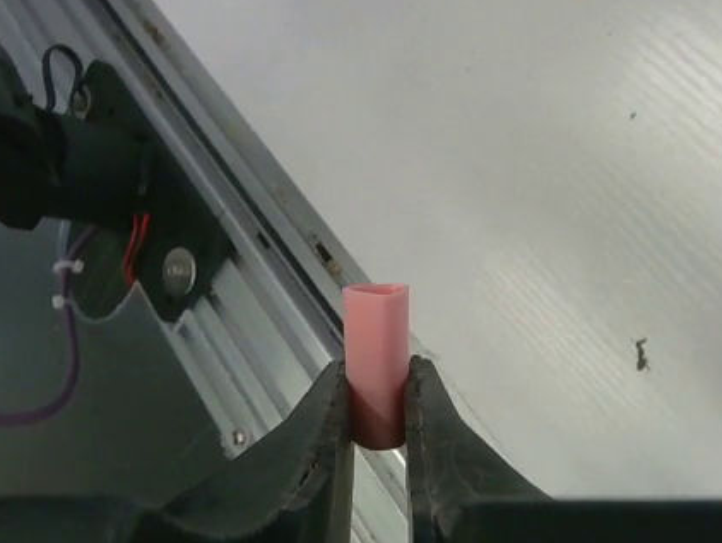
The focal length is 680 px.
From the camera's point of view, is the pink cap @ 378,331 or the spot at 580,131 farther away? the spot at 580,131
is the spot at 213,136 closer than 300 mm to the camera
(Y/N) N
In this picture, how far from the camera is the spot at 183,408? roughly 411 mm
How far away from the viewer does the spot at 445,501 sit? roughly 73 mm
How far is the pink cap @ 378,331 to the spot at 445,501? roughly 55 mm
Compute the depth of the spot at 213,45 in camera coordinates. roughly 420 mm
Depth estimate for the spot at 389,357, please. roughly 127 mm
